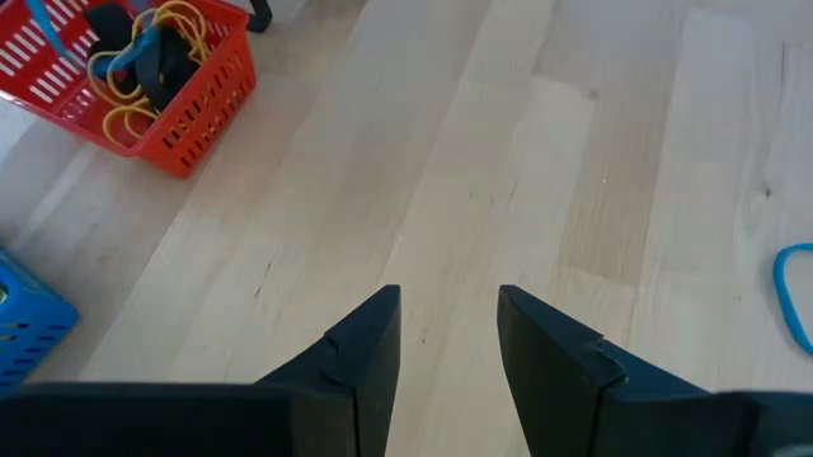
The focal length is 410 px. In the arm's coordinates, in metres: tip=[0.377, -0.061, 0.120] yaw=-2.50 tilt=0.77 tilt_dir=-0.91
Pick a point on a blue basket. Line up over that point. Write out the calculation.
Blue basket: at (38, 316)
Where the gripper would land: (434, 361)
Error right in the image ~ -0.206 m
Error up in the image ~ 0.019 m
Image right, in the arm's axes = (cos(yaw), sin(yaw)) = (cos(-2.50), sin(-2.50)) = (-0.801, -0.598)
Image up, in the arm's axes = (-sin(yaw), cos(yaw)) = (0.598, -0.801)
Move = error right * image right + error up * image up = -0.206 * (-0.801, -0.598) + 0.019 * (0.598, -0.801) = (0.176, 0.108) m
New position = tip + move = (0.377, -0.061) + (0.176, 0.108) = (0.553, 0.047) m
Distance to move = sqrt(0.176**2 + 0.108**2) = 0.206 m
Lined up before moving (within 0.02 m)? 0.206 >= 0.02, so no
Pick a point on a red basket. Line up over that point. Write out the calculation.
Red basket: at (43, 81)
Where the gripper would land: (434, 361)
Error right in the image ~ -0.269 m
Error up in the image ~ 0.186 m
Image right, in the arm's axes = (cos(yaw), sin(yaw)) = (cos(-2.50), sin(-2.50)) = (-0.801, -0.598)
Image up, in the arm's axes = (-sin(yaw), cos(yaw)) = (0.598, -0.801)
Move = error right * image right + error up * image up = -0.269 * (-0.801, -0.598) + 0.186 * (0.598, -0.801) = (0.327, 0.012) m
New position = tip + move = (0.377, -0.061) + (0.327, 0.012) = (0.704, -0.049) m
Distance to move = sqrt(0.327**2 + 0.012**2) = 0.327 m
Lined up before moving (within 0.02 m)? 0.327 >= 0.02, so no
